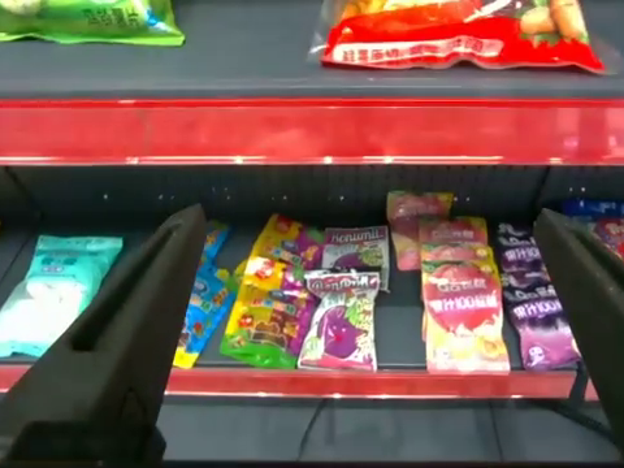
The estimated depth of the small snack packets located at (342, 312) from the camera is 23 inches.
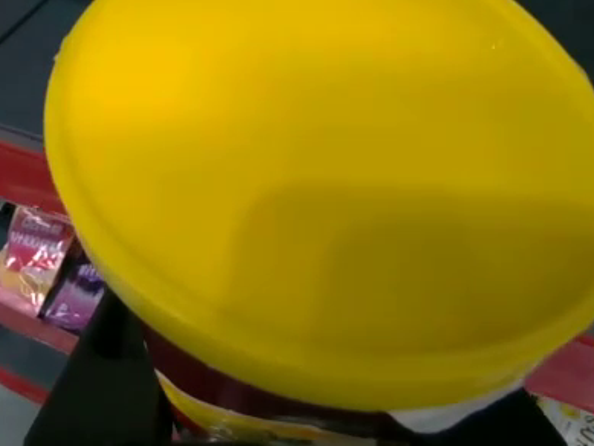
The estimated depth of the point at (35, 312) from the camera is 25 inches.
